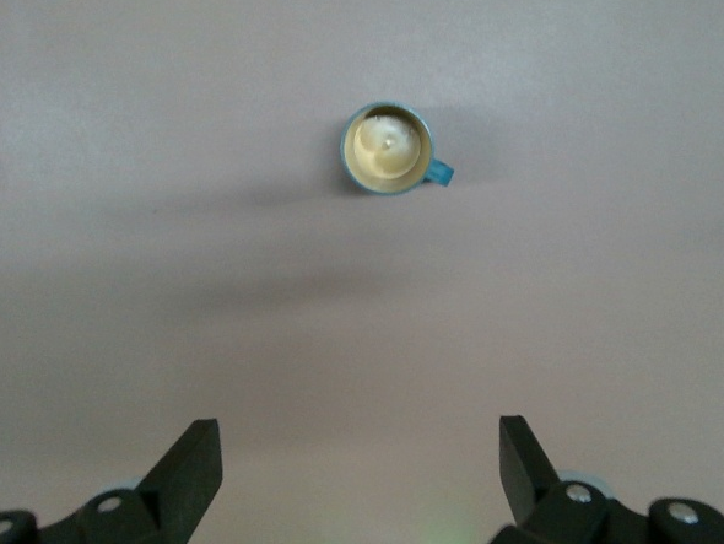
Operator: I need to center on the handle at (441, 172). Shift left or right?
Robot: right
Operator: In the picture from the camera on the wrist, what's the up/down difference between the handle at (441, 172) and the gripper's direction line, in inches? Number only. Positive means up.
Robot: +4
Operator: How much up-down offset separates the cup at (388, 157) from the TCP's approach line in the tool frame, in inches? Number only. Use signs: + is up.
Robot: +5
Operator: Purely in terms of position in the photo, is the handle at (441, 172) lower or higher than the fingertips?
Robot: Higher.
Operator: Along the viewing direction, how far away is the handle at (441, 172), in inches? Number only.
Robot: 19
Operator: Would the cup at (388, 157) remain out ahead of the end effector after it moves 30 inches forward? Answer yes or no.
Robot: No.
